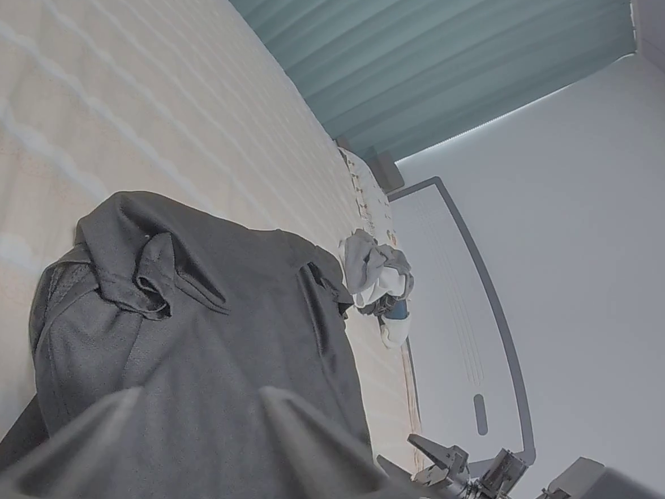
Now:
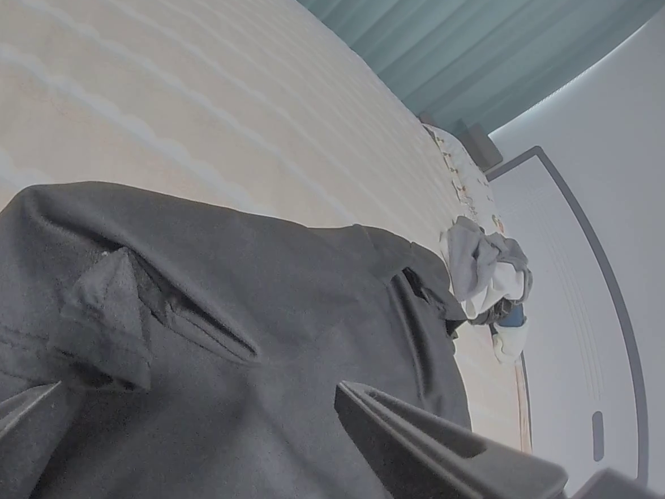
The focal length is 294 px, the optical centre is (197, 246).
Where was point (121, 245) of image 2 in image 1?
[166, 231]
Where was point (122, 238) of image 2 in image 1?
[167, 227]
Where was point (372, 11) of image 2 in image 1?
[312, 41]
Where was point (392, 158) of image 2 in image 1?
[307, 178]
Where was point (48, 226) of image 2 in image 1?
[122, 216]
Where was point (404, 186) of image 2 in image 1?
[314, 202]
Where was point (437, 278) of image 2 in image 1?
[334, 273]
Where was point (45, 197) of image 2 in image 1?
[126, 199]
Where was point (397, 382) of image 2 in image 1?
[302, 340]
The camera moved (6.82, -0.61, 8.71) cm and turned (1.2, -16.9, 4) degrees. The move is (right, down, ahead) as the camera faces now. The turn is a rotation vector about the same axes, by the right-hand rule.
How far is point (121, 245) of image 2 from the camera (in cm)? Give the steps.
Same point in image 1: (166, 231)
Lens distortion: small
With the camera's turn undone = (166, 231) rotated by (-1.2, 16.9, -4) degrees = (253, 236)
Disparity in x = 253 − 121 = 132 px
Pixels from centre = 253 − 197 = 56 px
Depth = (focal length × move right − pixels from centre × move ahead) / disparity = (294 × 6.82 − 56 × 8.71) / 132 = (2005.08 − 487.76) / 132 = 1517.32 / 132 = 11.5 cm
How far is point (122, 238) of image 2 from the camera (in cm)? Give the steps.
Same point in image 1: (167, 227)
Lens distortion: small
With the camera's turn undone = (167, 227) rotated by (-1.2, 16.9, -4) degrees = (253, 232)
Disparity in x = 253 − 122 = 131 px
Pixels from centre = 253 − 197 = 56 px
Depth = (focal length × move right − pixels from centre × move ahead) / disparity = (294 × 6.82 − 56 × 8.71) / 131 = (2005.08 − 487.76) / 131 = 1517.32 / 131 = 11.6 cm
